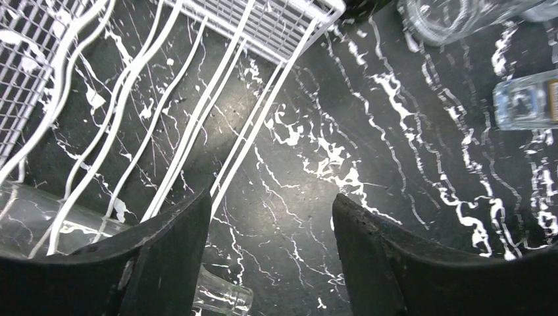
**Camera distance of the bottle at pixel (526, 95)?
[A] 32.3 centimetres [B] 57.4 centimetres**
A

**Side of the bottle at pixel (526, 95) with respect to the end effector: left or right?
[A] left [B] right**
B

